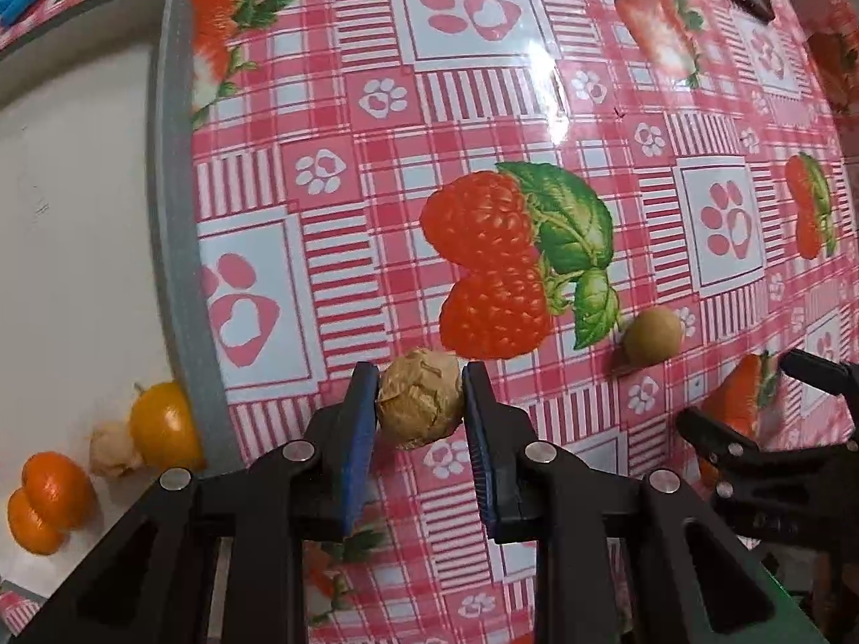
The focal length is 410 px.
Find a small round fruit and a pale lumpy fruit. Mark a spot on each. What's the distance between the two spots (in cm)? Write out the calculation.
Small round fruit: at (419, 400), depth ≈ 10.4 cm
Pale lumpy fruit: at (112, 448), depth ≈ 11.3 cm
Difference in the image plane ≈ 12.3 cm
Depth difference = 11.3 - 10.4 = 0.9 cm
Total distance = √(difference in the image plane² + depth difference²) = √(12.3² + 0.9²) = 12.3 cm
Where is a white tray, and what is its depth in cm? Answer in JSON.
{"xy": [176, 186], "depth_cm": 12.7}
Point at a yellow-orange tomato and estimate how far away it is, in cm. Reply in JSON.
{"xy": [164, 423], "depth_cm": 11.3}
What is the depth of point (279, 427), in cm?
14.9
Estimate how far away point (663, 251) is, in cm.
17.5
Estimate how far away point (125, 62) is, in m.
0.14
